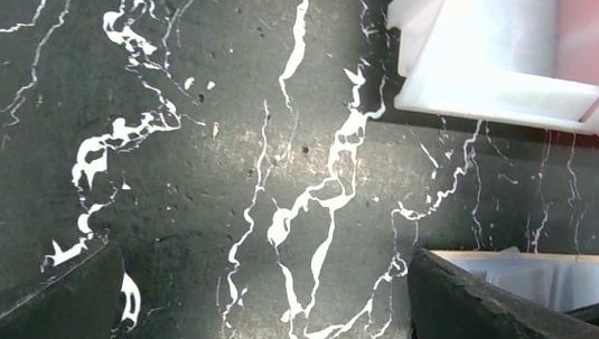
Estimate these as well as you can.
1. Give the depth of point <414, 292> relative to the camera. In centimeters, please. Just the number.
14.4
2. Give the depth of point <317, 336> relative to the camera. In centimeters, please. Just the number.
26.6
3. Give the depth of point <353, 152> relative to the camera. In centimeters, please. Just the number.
27.8
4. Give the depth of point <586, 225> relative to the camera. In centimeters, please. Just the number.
30.7
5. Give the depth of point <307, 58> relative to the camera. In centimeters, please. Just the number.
27.7
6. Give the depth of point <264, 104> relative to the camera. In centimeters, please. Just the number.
27.0
